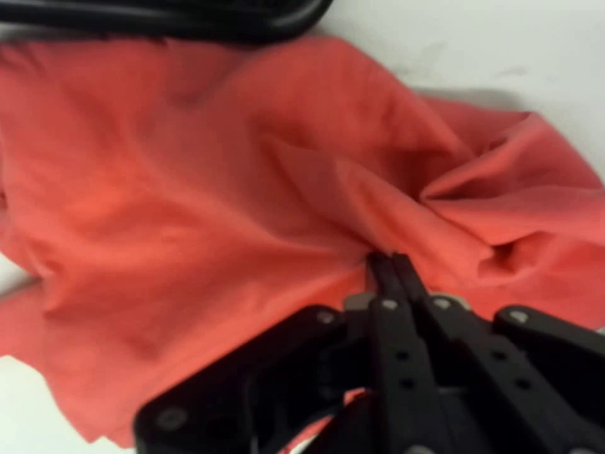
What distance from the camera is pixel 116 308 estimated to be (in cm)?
22.4

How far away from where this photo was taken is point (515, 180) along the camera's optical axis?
224mm

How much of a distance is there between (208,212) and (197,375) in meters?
0.114

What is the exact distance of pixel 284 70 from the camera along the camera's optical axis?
20.6 centimetres

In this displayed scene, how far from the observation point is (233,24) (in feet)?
0.651

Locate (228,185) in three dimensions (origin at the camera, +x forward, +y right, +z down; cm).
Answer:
(20.0, -3.2, -1.8)

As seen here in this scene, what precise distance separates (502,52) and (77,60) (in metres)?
0.213

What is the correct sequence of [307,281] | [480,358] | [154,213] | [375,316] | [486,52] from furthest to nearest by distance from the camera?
[486,52] > [154,213] > [307,281] > [375,316] > [480,358]

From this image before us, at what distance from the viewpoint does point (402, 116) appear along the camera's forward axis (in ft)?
0.748

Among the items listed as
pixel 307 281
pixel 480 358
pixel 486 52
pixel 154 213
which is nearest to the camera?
pixel 480 358

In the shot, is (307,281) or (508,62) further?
(508,62)

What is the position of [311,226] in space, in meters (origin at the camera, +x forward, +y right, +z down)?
(0.194, 0.004, 0.000)

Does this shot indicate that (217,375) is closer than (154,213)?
Yes

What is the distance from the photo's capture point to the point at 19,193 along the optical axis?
20.7 cm

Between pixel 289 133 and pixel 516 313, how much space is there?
13.0 centimetres

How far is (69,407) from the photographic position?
227 mm

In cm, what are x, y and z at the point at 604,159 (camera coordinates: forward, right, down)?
(29.2, 19.0, -4.2)

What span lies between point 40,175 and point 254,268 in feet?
0.343

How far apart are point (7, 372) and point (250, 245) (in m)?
0.186

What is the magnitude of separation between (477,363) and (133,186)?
0.171m

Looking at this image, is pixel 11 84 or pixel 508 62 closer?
pixel 11 84

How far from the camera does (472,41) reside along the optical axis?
24.7cm

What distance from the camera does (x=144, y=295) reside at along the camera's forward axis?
22.2 cm
